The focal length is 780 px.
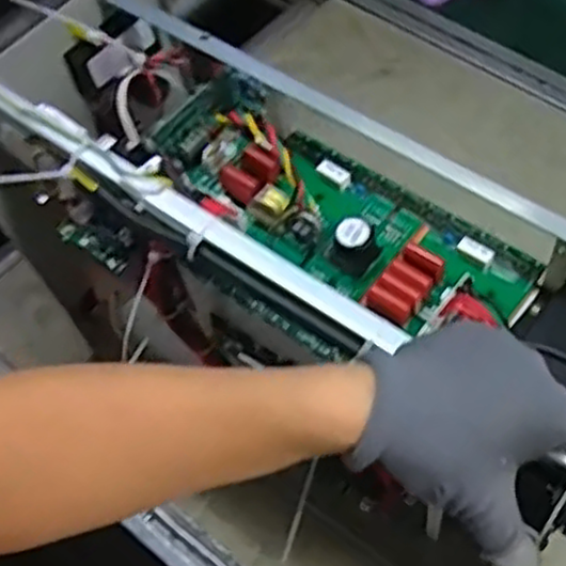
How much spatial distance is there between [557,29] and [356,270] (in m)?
0.636

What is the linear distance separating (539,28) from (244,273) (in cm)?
68.5

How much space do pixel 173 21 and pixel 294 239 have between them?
0.745ft

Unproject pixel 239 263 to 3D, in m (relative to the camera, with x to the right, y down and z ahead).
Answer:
(-0.024, -0.011, 0.450)

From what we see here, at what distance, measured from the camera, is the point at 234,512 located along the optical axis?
2.219 ft

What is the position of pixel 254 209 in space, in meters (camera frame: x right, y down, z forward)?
(-0.017, -0.047, 0.515)

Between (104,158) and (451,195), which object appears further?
(451,195)

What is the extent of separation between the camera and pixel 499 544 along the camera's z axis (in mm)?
340

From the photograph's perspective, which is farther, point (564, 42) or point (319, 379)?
point (564, 42)

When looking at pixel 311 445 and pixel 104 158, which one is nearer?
pixel 311 445

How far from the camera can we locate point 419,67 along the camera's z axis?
935 mm

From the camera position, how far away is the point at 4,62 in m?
0.559

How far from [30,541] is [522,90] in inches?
29.05

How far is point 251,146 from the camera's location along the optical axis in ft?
1.764

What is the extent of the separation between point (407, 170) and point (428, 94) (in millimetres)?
361

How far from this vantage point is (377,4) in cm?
101.1

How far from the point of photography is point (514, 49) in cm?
98.8

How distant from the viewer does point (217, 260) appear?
18.01 inches

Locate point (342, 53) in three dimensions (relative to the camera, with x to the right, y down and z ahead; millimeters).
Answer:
(73, -272, 953)

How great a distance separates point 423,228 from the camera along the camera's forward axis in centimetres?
49.9

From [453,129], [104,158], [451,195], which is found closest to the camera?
[104,158]

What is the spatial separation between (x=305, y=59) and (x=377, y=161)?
0.402 meters

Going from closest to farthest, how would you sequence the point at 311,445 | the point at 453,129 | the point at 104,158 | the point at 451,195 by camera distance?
the point at 311,445
the point at 104,158
the point at 451,195
the point at 453,129
